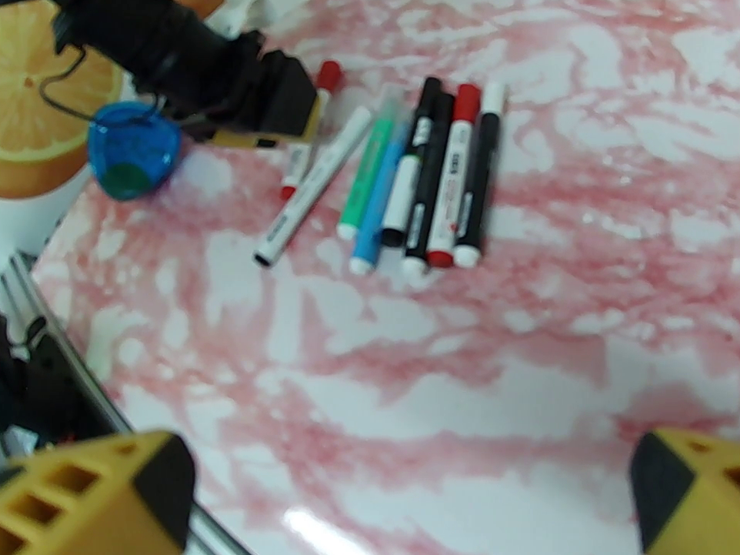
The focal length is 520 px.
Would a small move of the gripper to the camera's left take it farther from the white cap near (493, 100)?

yes

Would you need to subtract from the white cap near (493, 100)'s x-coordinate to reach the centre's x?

yes

